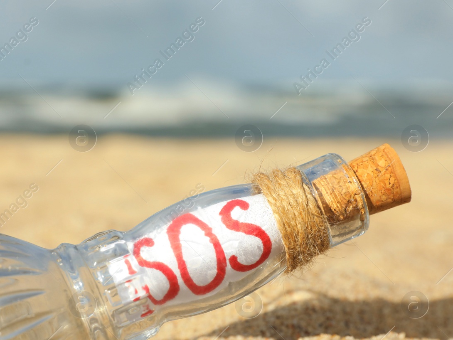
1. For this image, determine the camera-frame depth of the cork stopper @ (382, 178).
9.5 in
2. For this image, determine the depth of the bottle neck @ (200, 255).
9.0 in
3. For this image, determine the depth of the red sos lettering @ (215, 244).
9.0 in
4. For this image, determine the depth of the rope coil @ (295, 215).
9.1 in
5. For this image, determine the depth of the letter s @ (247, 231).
9.1 in
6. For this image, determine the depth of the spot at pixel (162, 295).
9.1 in
